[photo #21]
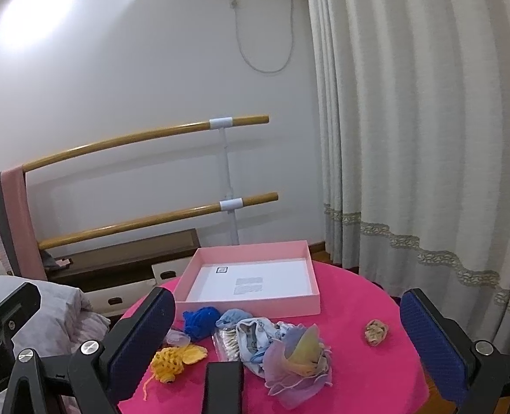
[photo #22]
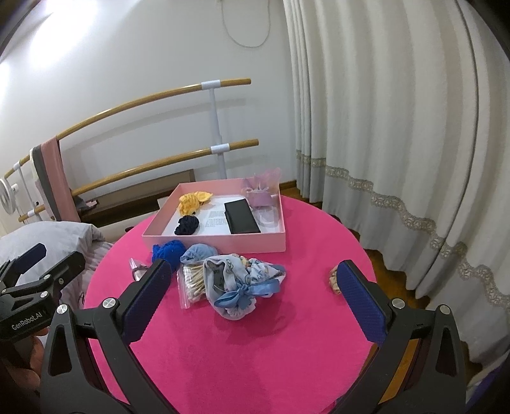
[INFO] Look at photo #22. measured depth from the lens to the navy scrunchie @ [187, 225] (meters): 0.41
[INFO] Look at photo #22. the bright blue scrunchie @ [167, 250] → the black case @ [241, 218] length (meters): 0.16
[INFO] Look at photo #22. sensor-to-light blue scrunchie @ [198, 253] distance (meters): 0.31
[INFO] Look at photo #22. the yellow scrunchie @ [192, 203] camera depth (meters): 0.48
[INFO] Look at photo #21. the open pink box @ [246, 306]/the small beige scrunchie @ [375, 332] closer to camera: small beige scrunchie
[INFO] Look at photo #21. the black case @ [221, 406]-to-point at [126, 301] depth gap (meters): 1.18
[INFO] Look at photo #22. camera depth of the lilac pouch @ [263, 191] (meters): 0.42
